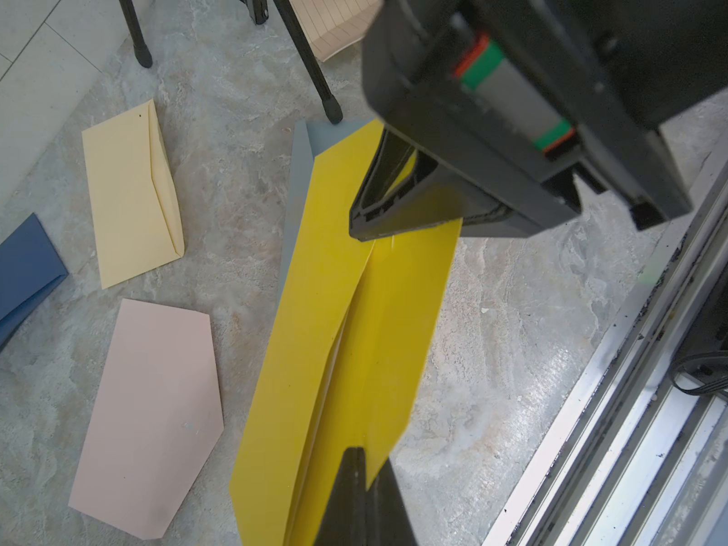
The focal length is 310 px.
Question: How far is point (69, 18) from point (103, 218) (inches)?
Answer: approx. 9.5 in

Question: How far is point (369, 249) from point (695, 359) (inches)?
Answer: approx. 12.1 in

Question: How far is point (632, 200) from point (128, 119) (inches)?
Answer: approx. 21.0 in

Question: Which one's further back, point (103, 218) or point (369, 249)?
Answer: point (103, 218)

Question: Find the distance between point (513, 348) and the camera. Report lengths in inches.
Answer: approx. 11.3 in

